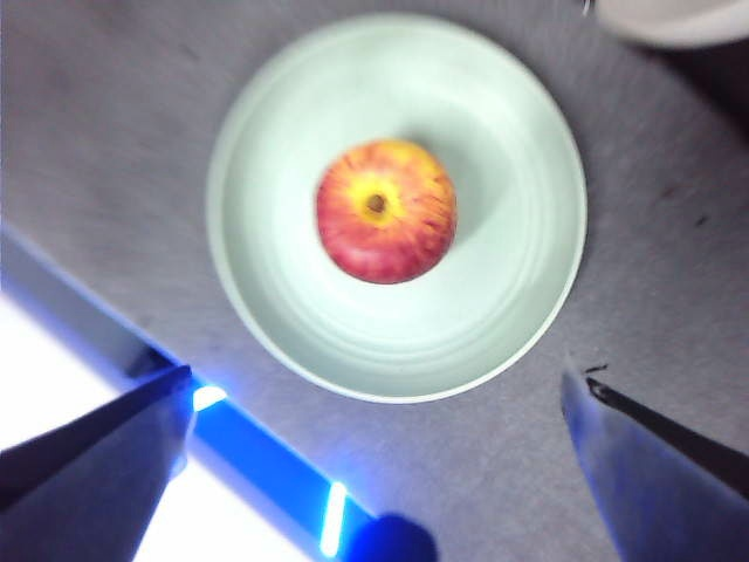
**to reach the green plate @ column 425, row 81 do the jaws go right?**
Yes.

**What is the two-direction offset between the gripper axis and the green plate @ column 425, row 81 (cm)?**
Move the gripper 2.3 centimetres right and 6.9 centimetres up.

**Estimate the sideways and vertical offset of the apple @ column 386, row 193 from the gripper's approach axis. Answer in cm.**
The sideways and vertical offset from the gripper's axis to the apple @ column 386, row 193 is 0.2 centimetres right and 2.3 centimetres up.

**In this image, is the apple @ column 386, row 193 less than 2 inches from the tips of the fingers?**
No.

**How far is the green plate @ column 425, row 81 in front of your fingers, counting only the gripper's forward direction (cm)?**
Close to 19.2 centimetres.

